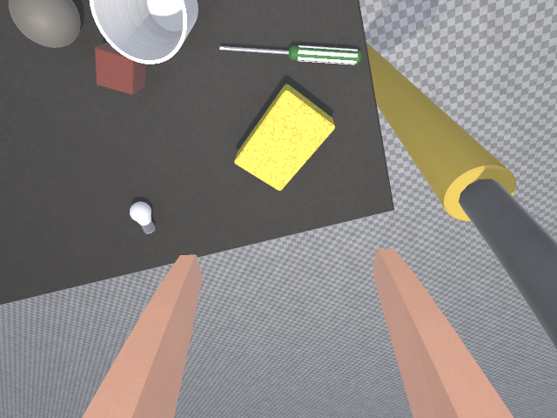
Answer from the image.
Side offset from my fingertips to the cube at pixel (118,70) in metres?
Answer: It comes to 0.168 m to the left.
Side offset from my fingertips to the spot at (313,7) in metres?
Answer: It comes to 0.034 m to the right.
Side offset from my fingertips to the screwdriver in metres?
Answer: It comes to 0.033 m to the right.
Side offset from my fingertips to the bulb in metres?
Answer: It comes to 0.196 m to the left.
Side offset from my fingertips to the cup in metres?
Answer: It comes to 0.134 m to the left.
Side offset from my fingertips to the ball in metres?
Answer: It comes to 0.216 m to the left.
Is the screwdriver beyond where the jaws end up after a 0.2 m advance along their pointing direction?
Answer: yep
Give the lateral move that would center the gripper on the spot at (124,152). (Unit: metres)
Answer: 0.208 m to the left to line up with the spot at (124,152).
